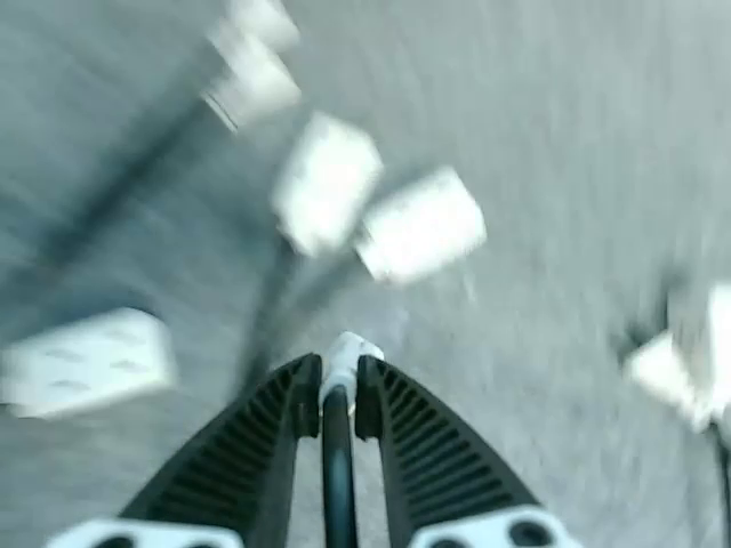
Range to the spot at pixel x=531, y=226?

The spot at pixel x=531, y=226 lies at roughly 26.3 cm from the camera.

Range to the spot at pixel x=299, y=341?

The spot at pixel x=299, y=341 lies at roughly 23.1 cm from the camera.

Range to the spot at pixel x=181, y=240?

The spot at pixel x=181, y=240 lies at roughly 23.3 cm from the camera.

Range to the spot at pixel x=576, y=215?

The spot at pixel x=576, y=215 lies at roughly 26.8 cm from the camera.

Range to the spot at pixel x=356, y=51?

The spot at pixel x=356, y=51 lies at roughly 27.0 cm from the camera.

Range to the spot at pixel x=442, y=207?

The spot at pixel x=442, y=207 lies at roughly 23.6 cm from the camera.

